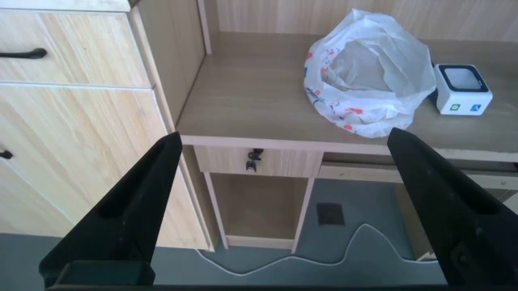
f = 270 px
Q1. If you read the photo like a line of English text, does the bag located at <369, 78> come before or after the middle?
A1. after

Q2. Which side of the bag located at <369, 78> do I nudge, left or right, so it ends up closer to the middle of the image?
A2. right

